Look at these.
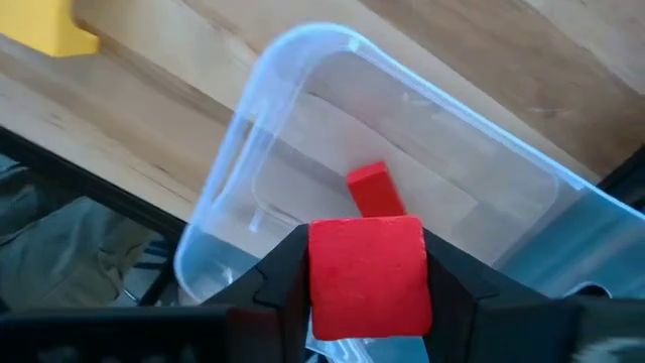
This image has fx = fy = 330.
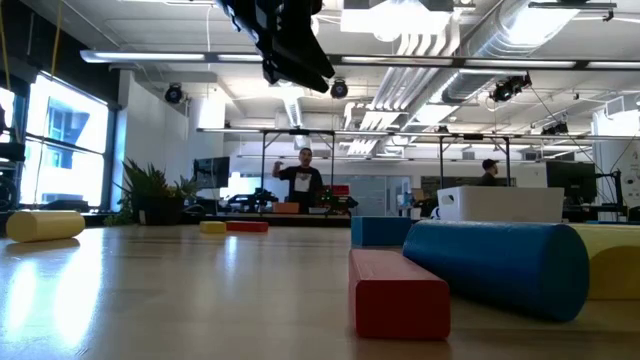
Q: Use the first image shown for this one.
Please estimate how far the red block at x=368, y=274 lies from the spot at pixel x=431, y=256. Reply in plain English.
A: Close to 0.016 metres.
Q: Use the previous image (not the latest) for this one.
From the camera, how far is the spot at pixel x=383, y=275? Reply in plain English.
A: 0.083 metres, roughly.
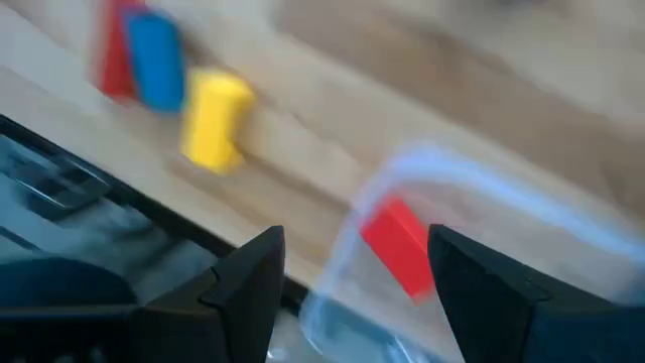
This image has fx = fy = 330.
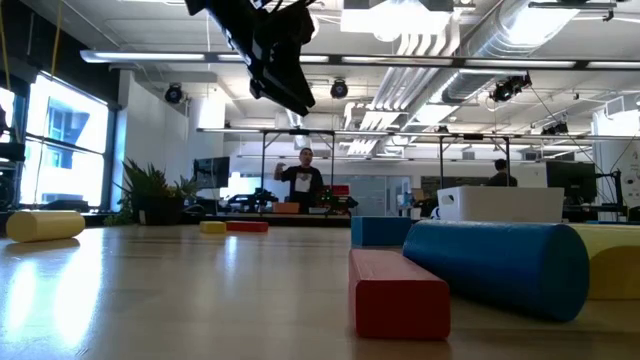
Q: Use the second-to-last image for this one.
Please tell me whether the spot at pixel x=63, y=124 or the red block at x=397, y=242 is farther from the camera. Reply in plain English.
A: I think the spot at pixel x=63, y=124.
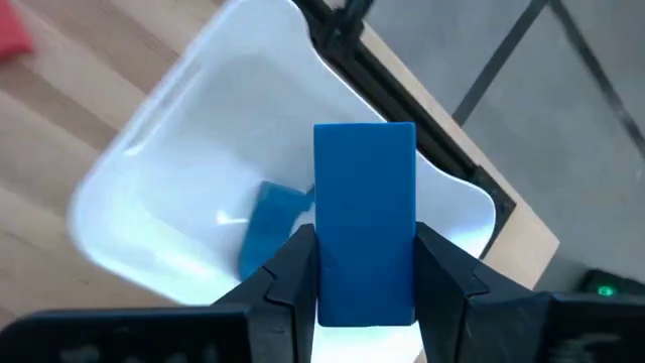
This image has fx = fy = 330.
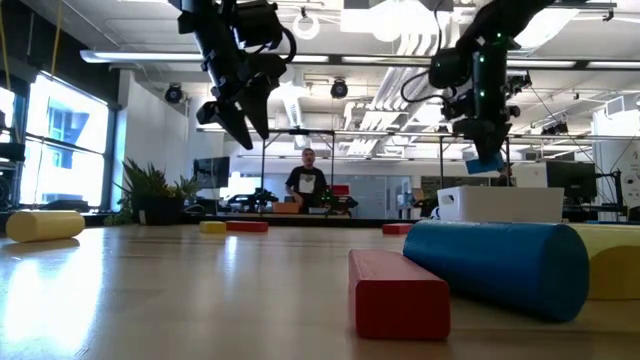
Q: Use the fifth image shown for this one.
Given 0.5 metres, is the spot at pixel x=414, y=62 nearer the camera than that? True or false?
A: false
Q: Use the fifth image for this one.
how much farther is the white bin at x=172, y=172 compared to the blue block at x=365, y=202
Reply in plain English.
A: by 0.115 metres
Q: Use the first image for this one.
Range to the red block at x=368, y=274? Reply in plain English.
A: 0.083 metres.
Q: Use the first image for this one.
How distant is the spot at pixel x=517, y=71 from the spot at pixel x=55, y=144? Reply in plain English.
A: Approximately 0.288 metres.
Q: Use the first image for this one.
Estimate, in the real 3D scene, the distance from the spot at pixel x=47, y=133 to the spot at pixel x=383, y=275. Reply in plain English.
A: The distance is about 0.242 metres.
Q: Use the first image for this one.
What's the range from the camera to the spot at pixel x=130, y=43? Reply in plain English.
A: It's roughly 0.183 metres from the lens.
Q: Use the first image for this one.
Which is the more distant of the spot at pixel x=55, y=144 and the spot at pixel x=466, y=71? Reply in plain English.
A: Looks like the spot at pixel x=55, y=144.
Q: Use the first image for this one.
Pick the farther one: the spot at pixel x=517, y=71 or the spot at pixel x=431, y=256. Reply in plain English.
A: The spot at pixel x=517, y=71 is farther.
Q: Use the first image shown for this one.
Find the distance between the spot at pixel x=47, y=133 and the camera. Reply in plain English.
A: Maybe 0.212 metres.
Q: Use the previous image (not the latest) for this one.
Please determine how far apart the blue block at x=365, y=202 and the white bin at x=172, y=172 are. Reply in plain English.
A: About 0.161 metres.
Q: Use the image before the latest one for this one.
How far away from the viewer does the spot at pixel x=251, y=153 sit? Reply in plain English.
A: About 0.227 metres.
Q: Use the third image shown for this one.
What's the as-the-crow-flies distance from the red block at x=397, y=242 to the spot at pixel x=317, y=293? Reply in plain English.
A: About 0.113 metres.
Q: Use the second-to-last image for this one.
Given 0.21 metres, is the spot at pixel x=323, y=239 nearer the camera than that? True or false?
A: true
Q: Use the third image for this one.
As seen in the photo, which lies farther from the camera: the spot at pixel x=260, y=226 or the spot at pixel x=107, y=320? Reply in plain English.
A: The spot at pixel x=260, y=226 is further.
